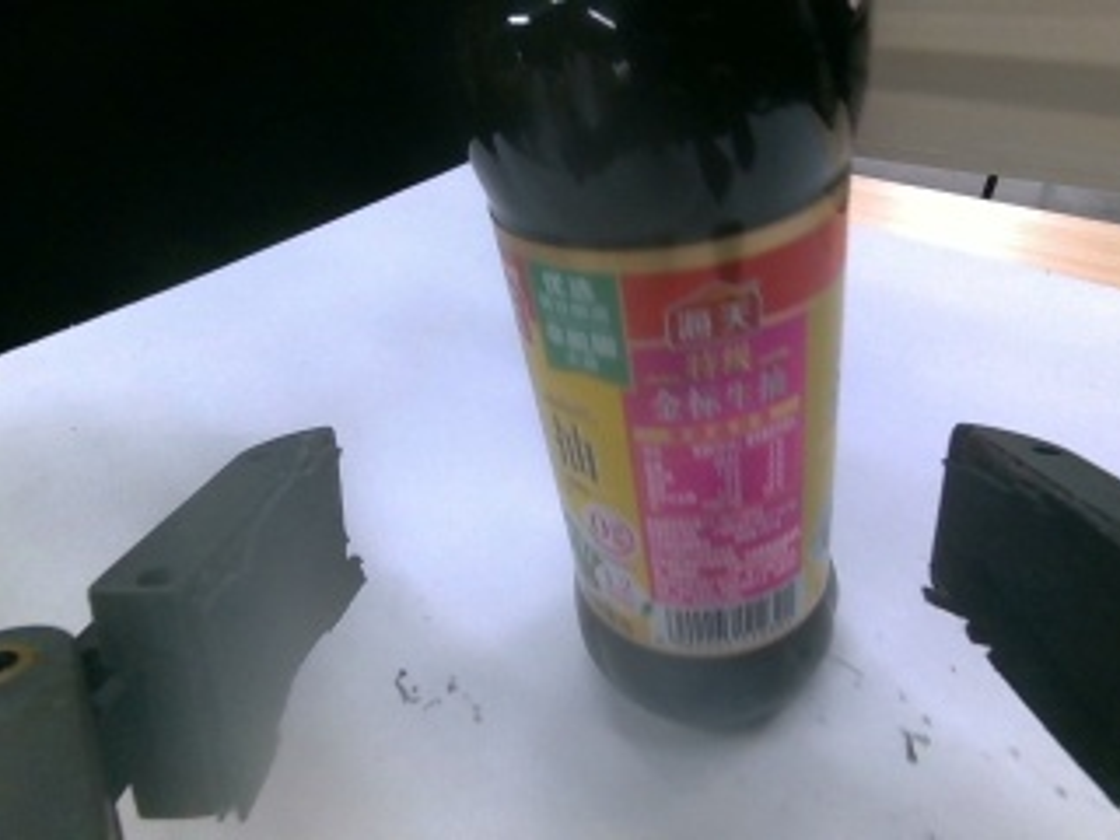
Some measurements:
Question: Would the label go between two walls 10 centimetres apart? Write 1 for yes and 0 for no.
Answer: 1

Question: The label is how far from the camera? Tell me briefly.
Answer: It's about 12.2 centimetres away.

Question: Estimate how far from the lens the bottle is. Tell me briefly.
Answer: 10.1 centimetres from the camera.

